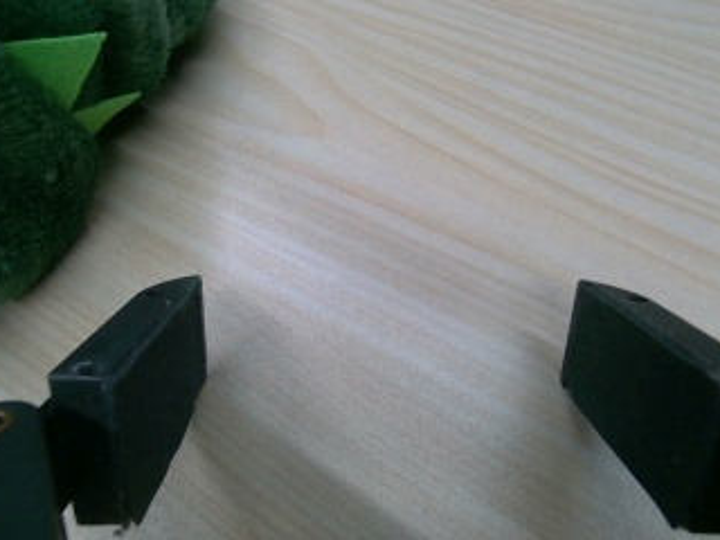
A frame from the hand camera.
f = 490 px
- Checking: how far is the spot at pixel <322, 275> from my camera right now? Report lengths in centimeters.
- 11.6 cm
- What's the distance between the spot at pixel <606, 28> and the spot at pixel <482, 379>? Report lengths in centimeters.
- 13.3 cm
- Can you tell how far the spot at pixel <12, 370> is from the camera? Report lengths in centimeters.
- 10.1 cm
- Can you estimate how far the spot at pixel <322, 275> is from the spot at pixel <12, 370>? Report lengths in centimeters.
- 7.0 cm
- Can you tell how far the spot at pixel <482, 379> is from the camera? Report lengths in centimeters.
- 10.6 cm
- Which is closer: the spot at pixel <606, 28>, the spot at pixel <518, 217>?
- the spot at pixel <518, 217>
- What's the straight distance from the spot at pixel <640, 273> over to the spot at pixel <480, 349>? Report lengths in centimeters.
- 4.5 cm
